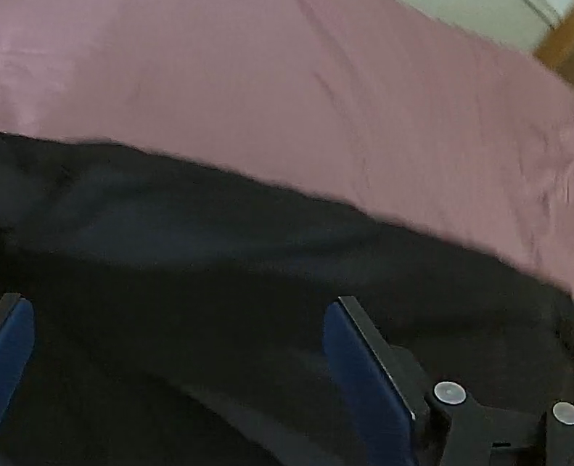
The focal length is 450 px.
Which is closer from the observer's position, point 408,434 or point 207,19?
point 408,434

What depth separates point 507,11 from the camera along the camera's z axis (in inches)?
49.51

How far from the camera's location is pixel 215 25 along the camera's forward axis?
0.531 metres

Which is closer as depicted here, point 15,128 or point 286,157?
point 15,128

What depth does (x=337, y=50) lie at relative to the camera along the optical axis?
0.652 meters

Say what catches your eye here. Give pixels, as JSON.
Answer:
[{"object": "dark black cloth garment", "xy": [207, 342]}]

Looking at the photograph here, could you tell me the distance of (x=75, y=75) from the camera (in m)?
0.368

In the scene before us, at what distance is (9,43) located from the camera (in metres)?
0.342

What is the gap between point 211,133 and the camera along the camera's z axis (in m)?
0.427

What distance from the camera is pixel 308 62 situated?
59.1 centimetres

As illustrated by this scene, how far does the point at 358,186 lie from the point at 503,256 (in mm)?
271

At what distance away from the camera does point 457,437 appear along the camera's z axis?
72 millimetres

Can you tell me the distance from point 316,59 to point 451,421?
1.956 feet

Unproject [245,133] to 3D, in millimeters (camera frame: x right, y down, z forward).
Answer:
(-41, -102, 453)

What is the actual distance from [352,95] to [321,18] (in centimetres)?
18.4

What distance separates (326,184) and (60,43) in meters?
0.316

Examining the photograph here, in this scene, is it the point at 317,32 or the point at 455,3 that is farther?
the point at 455,3

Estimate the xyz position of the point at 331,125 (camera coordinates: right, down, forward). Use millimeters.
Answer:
(57, -129, 541)
